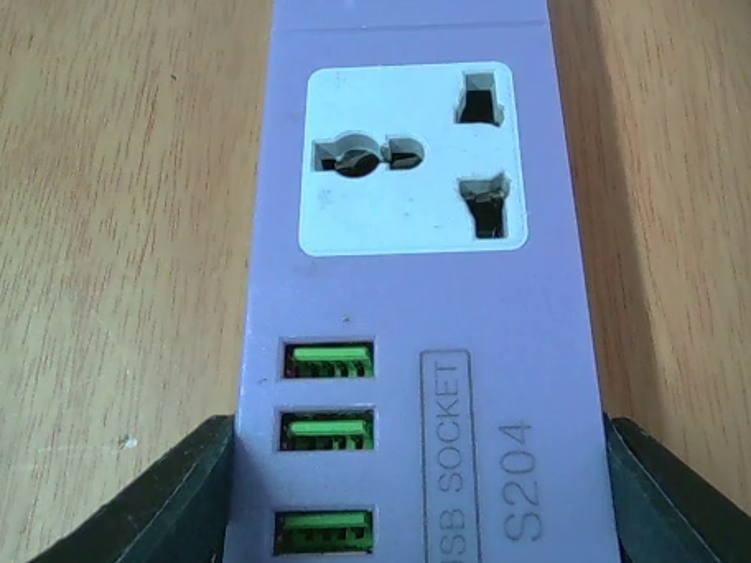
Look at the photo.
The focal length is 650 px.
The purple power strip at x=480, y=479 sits 0.08 m from the camera.
